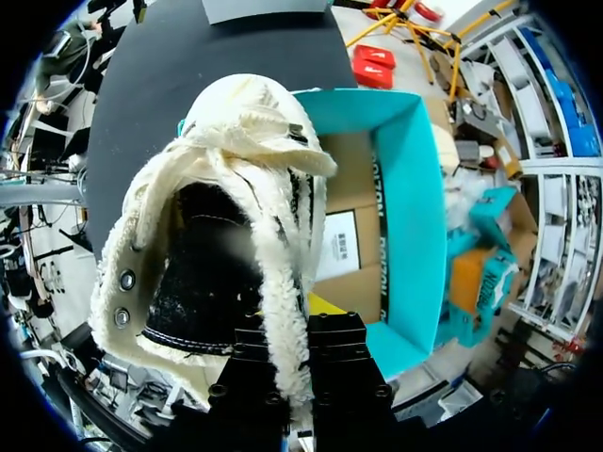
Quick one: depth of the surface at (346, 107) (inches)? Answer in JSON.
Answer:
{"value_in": 8.5}
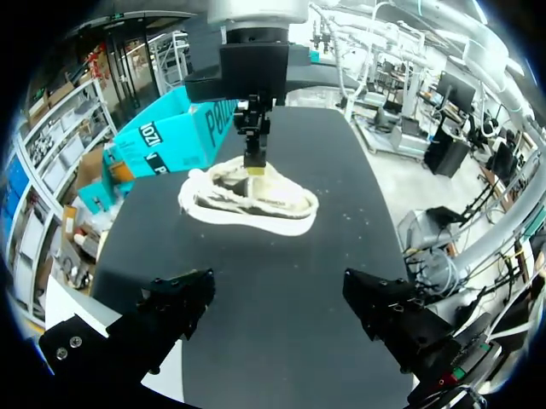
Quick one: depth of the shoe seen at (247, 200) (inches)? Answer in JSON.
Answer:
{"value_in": 10.3}
